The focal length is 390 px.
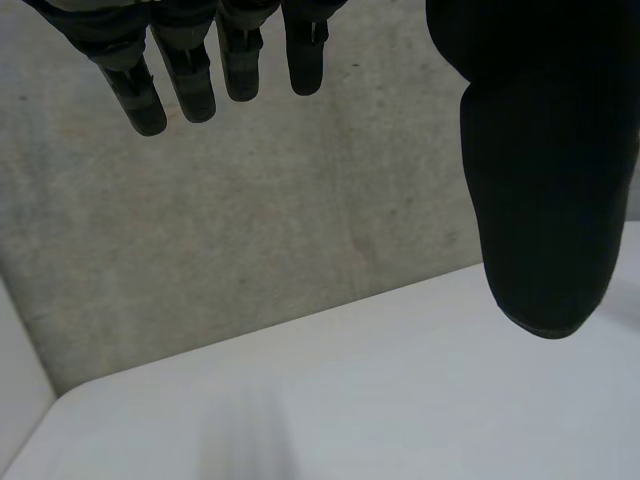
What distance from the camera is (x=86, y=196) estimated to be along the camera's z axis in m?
0.624

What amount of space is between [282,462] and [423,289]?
1.443 ft

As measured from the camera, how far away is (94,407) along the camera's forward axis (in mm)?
613

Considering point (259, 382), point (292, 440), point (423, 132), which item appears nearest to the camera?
point (292, 440)

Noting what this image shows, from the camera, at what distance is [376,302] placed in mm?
743

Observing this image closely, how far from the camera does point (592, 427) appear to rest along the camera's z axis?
14.56 inches

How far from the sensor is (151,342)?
27.67 inches

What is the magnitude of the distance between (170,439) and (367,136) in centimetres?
56.6

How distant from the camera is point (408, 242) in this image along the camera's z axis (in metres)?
0.777

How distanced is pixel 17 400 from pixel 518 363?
715mm

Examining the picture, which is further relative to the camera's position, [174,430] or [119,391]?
[119,391]

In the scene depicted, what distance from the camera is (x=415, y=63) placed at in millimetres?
702

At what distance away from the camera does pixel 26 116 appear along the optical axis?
1.901ft

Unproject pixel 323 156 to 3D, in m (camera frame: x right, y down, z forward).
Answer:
(0.005, -0.155, 0.700)

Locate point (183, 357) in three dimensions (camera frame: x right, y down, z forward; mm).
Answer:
(-246, 205, 700)

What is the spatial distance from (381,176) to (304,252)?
0.663 ft

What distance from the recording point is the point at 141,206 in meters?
0.647

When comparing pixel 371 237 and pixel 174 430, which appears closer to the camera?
pixel 174 430

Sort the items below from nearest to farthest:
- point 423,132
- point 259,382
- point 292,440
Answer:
point 292,440, point 259,382, point 423,132

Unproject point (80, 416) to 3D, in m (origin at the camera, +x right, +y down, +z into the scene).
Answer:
(-0.371, 0.268, 0.600)

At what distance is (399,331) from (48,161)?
1.989 ft

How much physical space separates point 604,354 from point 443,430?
0.736 ft

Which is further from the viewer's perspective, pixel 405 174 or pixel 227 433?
pixel 405 174
